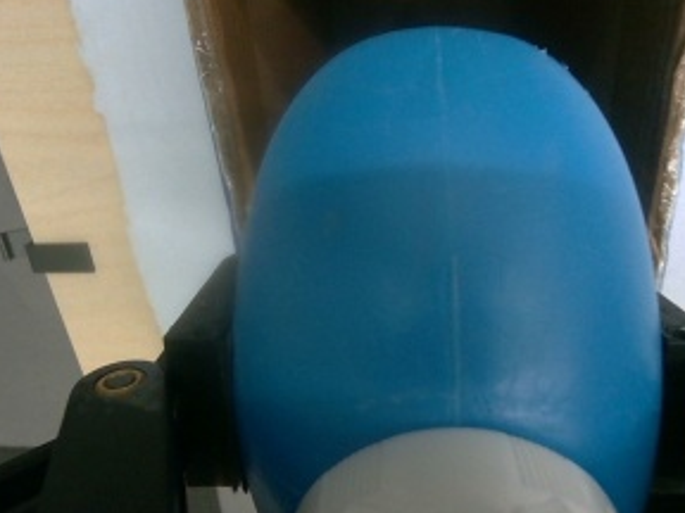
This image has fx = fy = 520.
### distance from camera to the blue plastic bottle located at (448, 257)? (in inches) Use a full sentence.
The z-distance from the camera to the blue plastic bottle located at (448, 257) is 2.5in.

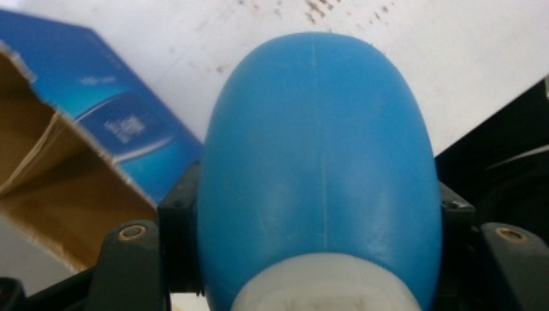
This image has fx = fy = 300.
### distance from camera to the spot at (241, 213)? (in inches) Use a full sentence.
The z-distance from the camera to the spot at (241, 213) is 2.6in.

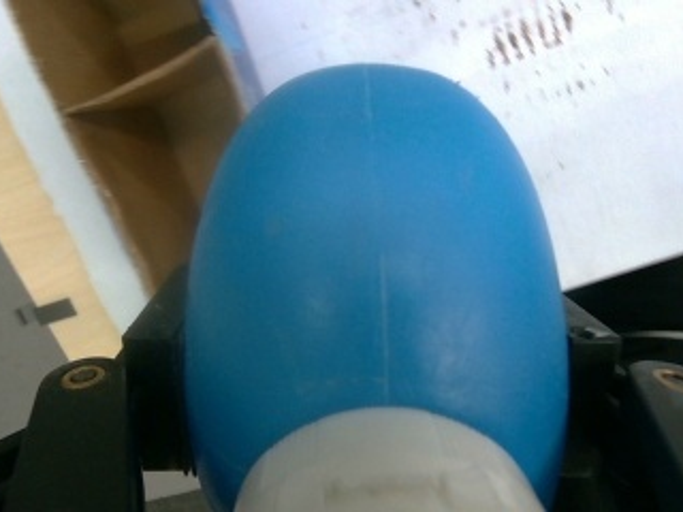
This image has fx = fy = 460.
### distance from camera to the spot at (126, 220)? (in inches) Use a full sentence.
The z-distance from the camera to the spot at (126, 220) is 10.8in.

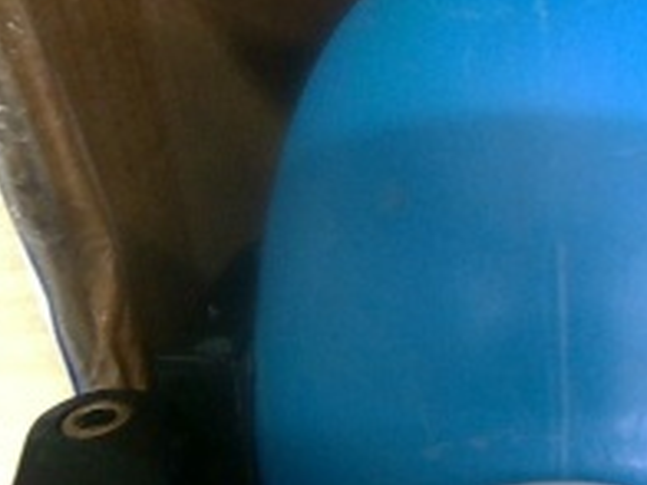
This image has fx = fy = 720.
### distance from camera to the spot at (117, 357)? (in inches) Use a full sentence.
The z-distance from the camera to the spot at (117, 357) is 2.7in.

